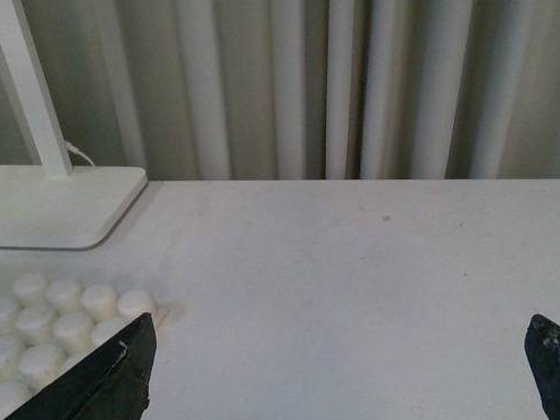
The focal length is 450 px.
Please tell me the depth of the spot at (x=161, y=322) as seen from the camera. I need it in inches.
13.7

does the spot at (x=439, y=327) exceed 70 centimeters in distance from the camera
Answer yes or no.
No.

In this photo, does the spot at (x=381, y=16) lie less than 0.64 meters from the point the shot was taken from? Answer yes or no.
Yes.

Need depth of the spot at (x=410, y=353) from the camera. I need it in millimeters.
311

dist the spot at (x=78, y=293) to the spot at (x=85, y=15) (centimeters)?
34.3

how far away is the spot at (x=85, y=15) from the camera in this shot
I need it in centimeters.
52.6

